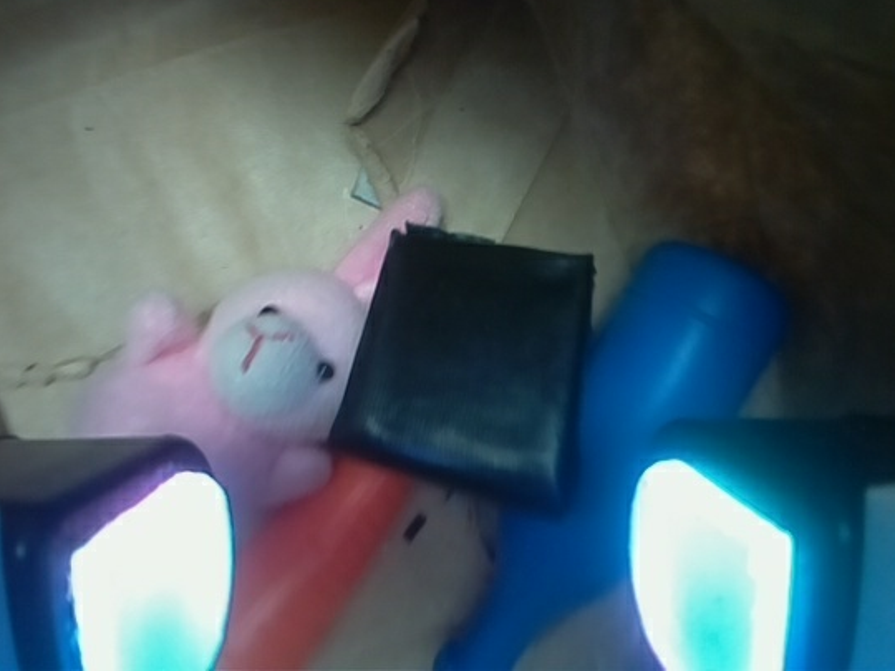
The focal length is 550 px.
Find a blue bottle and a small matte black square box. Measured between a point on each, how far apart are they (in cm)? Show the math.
Blue bottle: pixel (693, 332), depth ≈ 10.5 cm
Small matte black square box: pixel (464, 380), depth ≈ 9.5 cm
Difference in the image plane ≈ 4.6 cm
Depth difference = 10.5 - 9.5 = 1.0 cm
Total distance = sqrt(difference in the image plane^2 + depth difference^2) = sqrt(4.6^2 + 1.0^2) = 4.7 cm
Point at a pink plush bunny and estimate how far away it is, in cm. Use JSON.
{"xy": [251, 388], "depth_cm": 9.8}
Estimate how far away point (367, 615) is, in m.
0.129
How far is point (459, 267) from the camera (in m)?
0.102
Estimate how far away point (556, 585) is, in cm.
10.6
